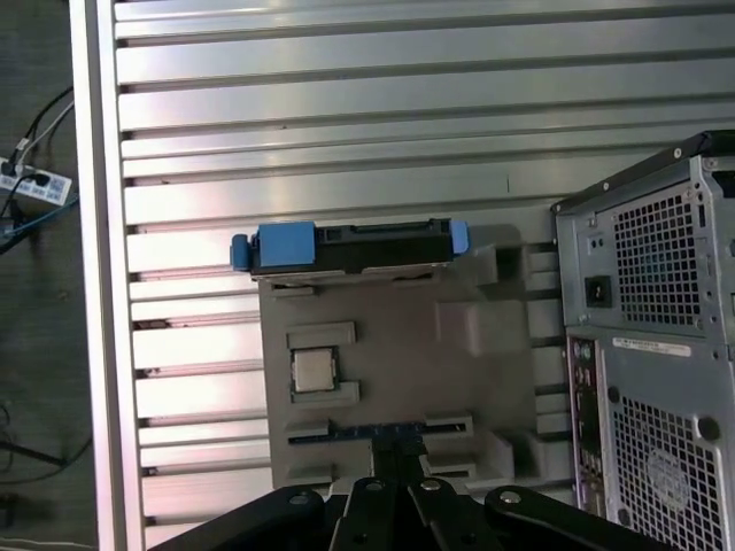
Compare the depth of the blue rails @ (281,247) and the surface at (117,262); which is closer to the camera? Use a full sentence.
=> The blue rails @ (281,247) and the surface at (117,262) differ in depth, and the closer of them is the blue rails @ (281,247).
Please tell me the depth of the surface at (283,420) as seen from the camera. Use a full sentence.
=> In camera coordinates, the surface at (283,420) has a depth of 36.4 centimeters.
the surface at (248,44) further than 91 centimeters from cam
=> No.
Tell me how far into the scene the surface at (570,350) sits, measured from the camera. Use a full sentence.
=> In camera coordinates, the surface at (570,350) has a depth of 36.7 centimeters.
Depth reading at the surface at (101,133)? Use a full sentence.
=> The surface at (101,133) is at a depth of 38.5 centimeters.
